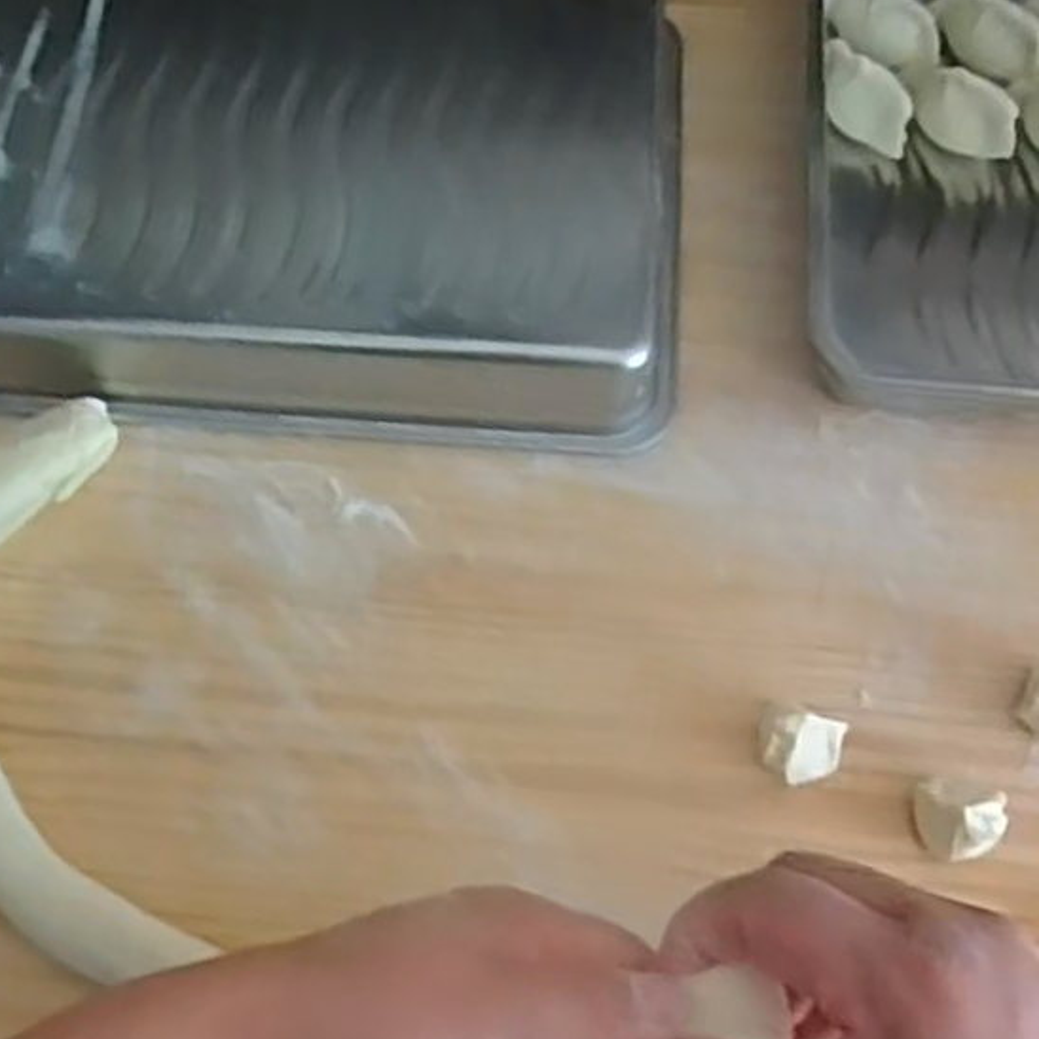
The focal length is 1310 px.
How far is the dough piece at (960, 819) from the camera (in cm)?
41.3
